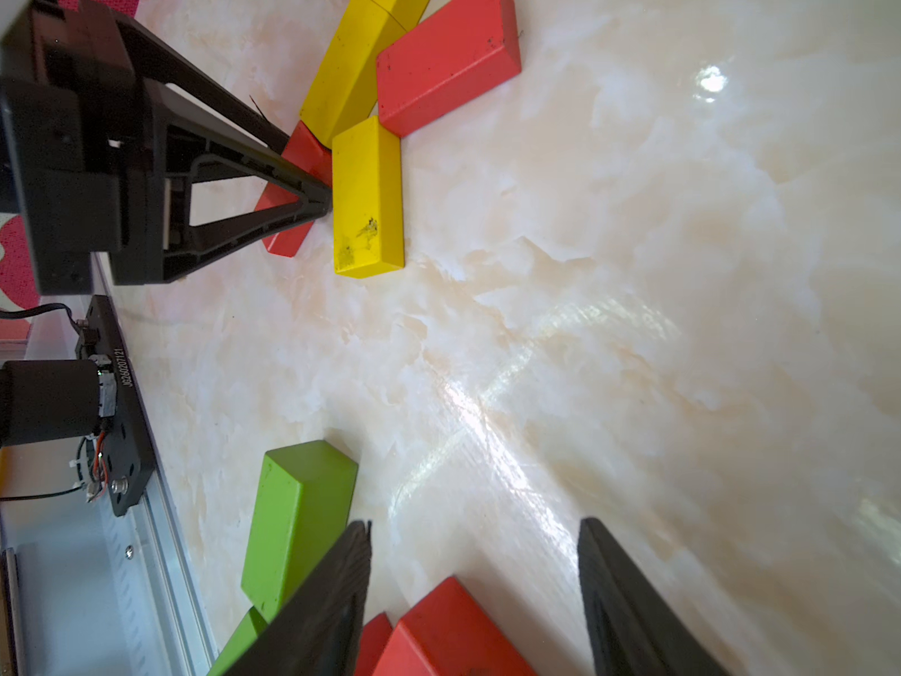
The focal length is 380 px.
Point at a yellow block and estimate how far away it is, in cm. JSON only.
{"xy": [367, 196], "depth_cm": 16.1}
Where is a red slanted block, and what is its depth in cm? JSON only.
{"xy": [446, 640], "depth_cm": 12.2}
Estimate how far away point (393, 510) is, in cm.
16.4
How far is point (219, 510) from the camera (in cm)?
24.1
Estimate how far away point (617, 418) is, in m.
0.118
